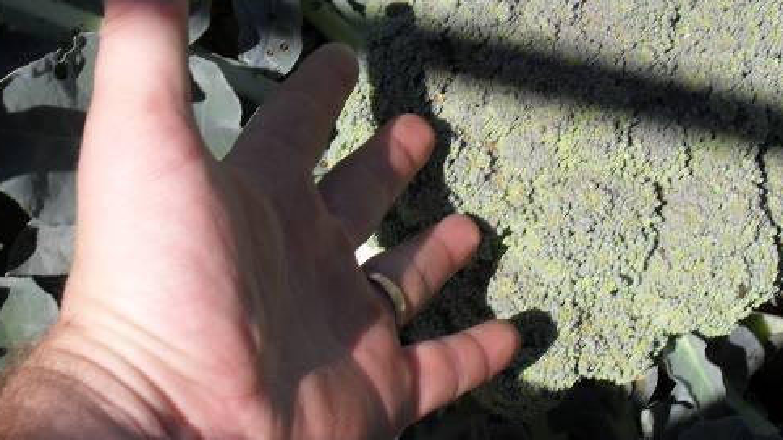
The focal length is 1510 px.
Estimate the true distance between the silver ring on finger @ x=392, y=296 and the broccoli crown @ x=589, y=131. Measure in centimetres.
9.5cm

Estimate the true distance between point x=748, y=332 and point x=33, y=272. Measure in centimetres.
28.1cm

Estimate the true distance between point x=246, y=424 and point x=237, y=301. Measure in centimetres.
4.2cm

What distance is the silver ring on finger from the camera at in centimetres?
55.7cm

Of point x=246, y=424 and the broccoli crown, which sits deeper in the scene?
The broccoli crown

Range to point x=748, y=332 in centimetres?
61.2cm

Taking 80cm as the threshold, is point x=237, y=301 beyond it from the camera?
No

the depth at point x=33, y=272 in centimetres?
56.0cm

